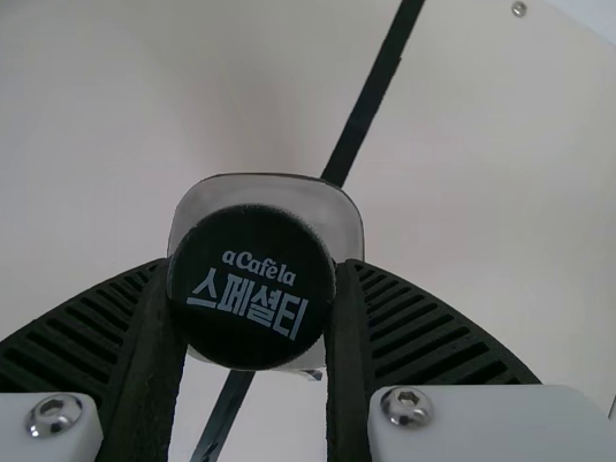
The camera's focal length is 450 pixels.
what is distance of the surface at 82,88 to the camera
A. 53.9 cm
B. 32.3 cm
B
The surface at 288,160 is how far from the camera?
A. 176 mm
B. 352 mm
B
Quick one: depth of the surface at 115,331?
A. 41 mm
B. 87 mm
B
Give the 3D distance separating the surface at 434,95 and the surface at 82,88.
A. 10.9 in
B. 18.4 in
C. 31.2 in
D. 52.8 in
A
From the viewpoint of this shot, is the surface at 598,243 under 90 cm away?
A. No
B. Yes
B
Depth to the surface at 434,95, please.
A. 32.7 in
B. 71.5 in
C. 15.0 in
C
